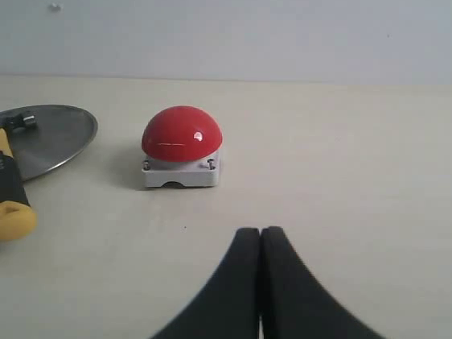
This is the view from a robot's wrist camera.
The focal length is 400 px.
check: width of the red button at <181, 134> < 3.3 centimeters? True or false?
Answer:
False.
